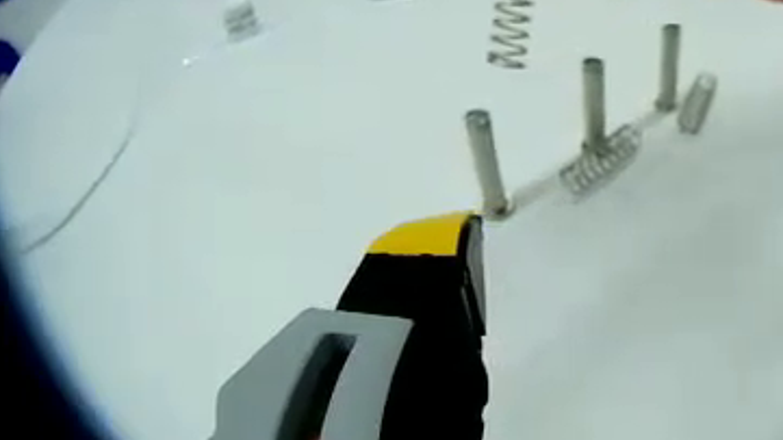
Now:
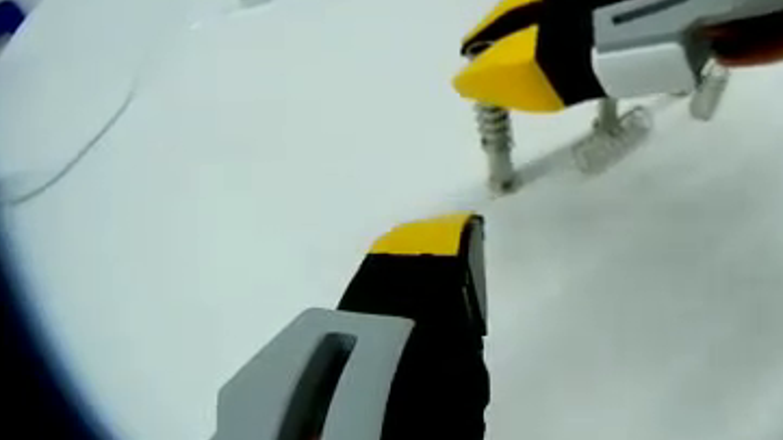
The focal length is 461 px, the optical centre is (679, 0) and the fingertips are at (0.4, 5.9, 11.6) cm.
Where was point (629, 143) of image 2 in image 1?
[619, 162]
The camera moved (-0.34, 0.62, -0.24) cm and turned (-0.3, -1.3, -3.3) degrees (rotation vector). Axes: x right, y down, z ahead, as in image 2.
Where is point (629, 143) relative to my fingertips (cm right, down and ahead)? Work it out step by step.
In image 1: (619, 162)
Lens distortion: too large to triangulate
Depth by eye ≈ 24.4 cm
Right of the camera ≈ -2.7 cm
Down from the camera ≈ 7.9 cm
Offset = (right, down, depth) - fingertips = (-2.7, 7.9, 24.4) - (0.4, 5.9, 11.6) = (-3.1, 2.0, 12.8) cm
Between the fingers? no
